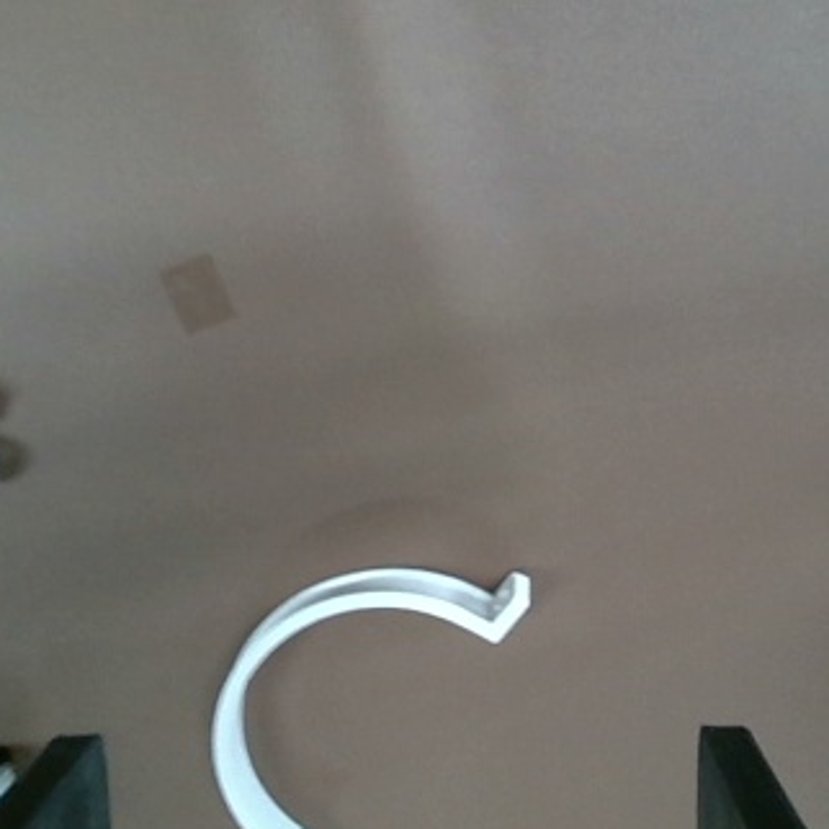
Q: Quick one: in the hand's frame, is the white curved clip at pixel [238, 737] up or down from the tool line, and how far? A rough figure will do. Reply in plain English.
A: The gripper should go 137 millimetres down.
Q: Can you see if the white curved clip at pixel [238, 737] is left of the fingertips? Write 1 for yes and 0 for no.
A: 1
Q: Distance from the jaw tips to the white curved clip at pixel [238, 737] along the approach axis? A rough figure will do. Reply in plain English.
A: 295 millimetres ahead.
